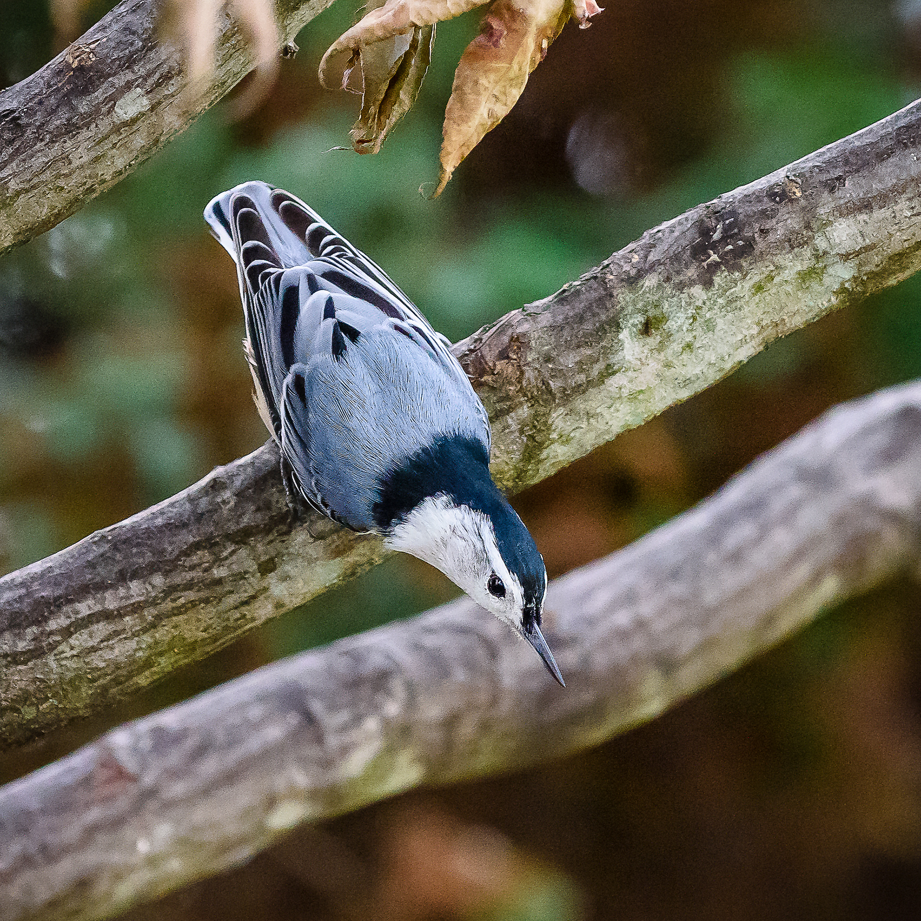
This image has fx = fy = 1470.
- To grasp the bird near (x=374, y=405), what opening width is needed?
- 4.6cm
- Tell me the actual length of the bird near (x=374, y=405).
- 13.5cm
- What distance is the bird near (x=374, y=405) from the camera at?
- 33.3cm
